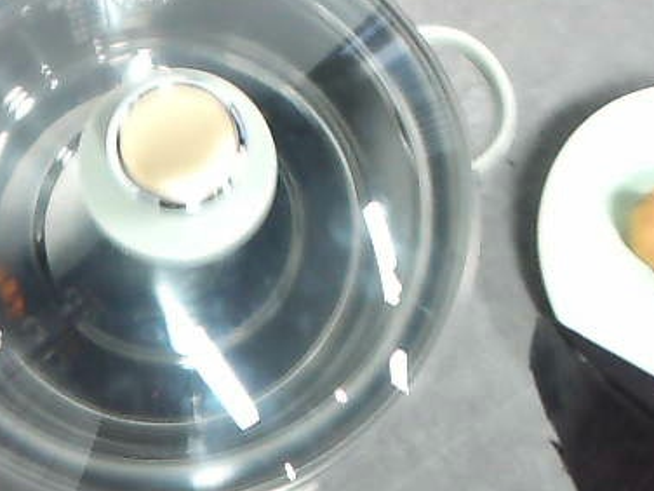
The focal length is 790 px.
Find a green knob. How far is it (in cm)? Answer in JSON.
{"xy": [185, 150], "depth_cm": 25.7}
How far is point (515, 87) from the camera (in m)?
0.49
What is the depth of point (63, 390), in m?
0.34
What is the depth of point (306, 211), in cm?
42.1
